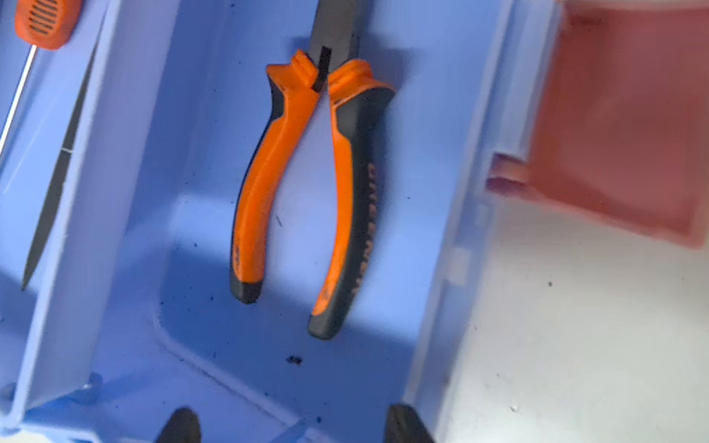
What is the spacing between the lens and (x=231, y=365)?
0.658 feet

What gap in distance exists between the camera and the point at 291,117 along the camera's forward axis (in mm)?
175

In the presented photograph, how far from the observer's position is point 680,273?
0.530ft

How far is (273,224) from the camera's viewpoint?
193 mm

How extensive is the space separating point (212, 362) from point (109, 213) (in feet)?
0.284

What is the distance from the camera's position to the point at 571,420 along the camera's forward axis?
0.173 meters

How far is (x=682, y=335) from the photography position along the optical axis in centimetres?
16.2

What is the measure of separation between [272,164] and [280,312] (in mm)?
53

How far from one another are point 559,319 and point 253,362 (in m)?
0.107

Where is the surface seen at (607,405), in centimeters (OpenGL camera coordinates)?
(7.3, -4.9, -16.9)

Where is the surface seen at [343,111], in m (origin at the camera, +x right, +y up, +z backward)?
(-0.004, 0.035, -0.165)

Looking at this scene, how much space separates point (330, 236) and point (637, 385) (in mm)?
100

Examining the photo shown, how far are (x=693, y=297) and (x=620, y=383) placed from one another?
0.031 meters

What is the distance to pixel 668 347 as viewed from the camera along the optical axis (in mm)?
163

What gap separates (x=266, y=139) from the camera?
0.178 meters

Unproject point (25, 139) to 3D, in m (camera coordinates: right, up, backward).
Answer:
(-0.139, 0.032, -0.192)

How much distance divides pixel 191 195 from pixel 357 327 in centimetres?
8.2

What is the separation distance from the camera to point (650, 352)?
165 mm
